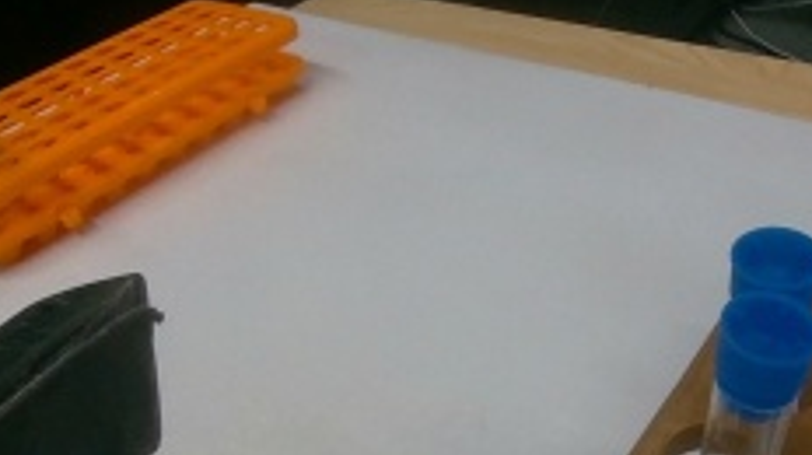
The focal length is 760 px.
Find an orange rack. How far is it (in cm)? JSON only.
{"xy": [96, 124], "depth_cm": 42.4}
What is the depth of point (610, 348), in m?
0.295
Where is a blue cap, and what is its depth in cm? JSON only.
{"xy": [771, 341], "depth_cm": 12.6}
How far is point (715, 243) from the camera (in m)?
0.330
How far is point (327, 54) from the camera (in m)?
0.559
